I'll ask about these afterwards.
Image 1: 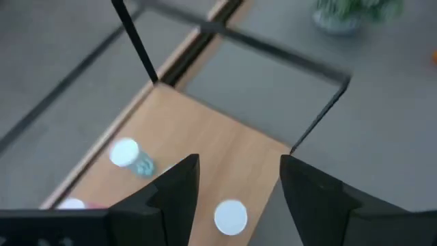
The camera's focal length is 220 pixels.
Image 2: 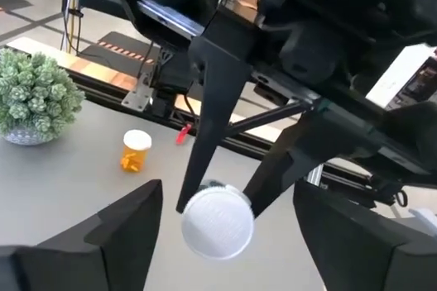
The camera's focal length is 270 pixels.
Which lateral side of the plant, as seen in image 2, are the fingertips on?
Right.
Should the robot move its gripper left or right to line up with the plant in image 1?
Right.
